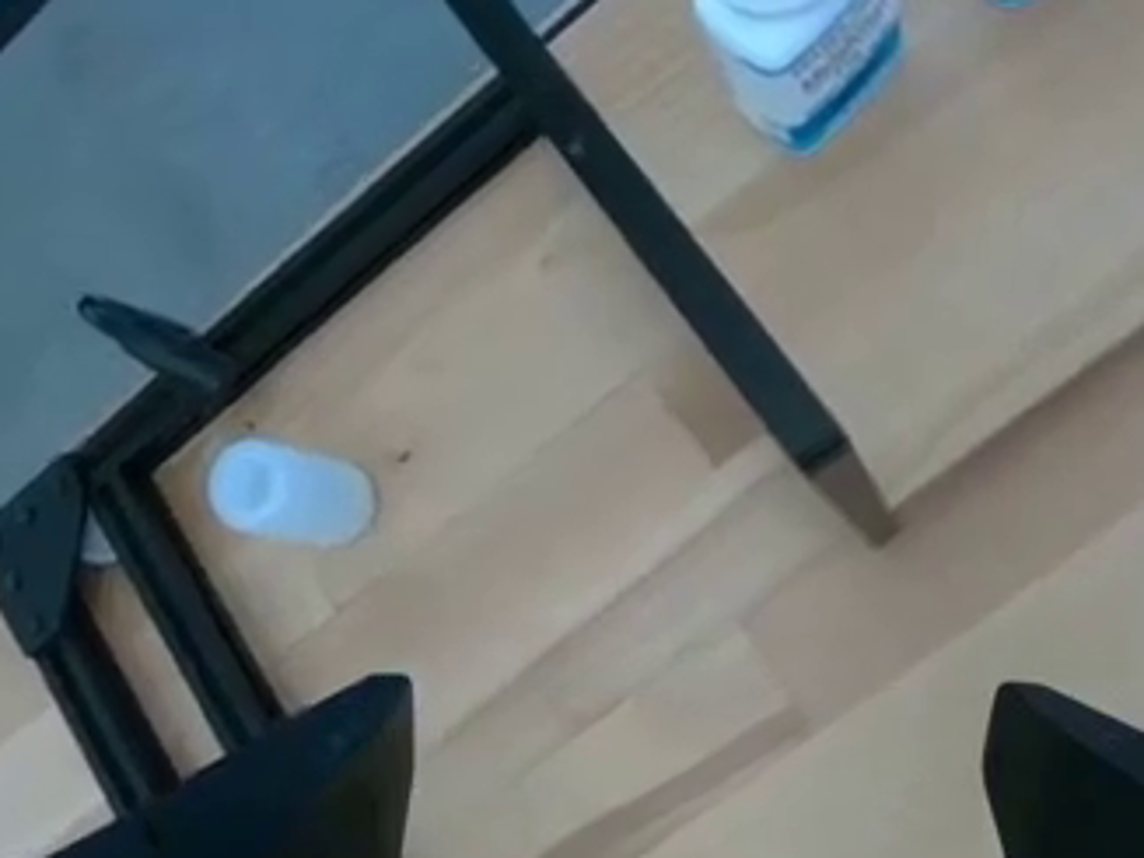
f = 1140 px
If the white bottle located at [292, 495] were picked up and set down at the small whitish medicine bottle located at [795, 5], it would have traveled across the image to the right.
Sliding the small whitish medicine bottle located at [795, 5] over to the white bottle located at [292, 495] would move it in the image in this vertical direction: down.
